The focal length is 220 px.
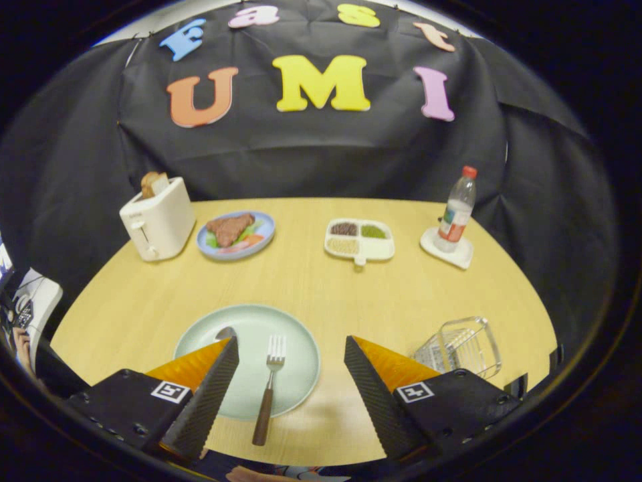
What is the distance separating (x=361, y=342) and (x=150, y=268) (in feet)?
1.624

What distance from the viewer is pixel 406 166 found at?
769mm

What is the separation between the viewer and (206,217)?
62.4cm

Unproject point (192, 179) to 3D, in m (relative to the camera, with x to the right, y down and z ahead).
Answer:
(-0.528, -0.301, 0.753)

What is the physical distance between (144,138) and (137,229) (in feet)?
2.251

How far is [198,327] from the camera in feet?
0.822

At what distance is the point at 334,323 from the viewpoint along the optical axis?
308mm

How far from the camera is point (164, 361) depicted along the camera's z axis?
0.201 meters

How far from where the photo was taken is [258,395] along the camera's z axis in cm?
18.8

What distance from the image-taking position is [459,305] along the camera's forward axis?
32.5 cm

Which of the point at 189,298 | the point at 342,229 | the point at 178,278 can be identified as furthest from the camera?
the point at 342,229

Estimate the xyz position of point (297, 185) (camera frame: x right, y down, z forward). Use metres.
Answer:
(-0.088, -0.244, 0.804)

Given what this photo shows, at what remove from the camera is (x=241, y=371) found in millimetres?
218

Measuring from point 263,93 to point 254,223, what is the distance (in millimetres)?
583

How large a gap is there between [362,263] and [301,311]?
0.539 feet

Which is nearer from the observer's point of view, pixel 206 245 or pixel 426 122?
pixel 206 245

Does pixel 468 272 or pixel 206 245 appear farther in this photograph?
pixel 206 245

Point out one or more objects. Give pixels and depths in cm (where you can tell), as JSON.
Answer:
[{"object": "fork", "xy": [268, 388], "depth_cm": 19.5}, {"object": "pale green plate", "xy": [293, 348], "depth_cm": 25.7}, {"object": "spoon", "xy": [226, 333]}, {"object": "wire cutlery holder", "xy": [460, 348]}]
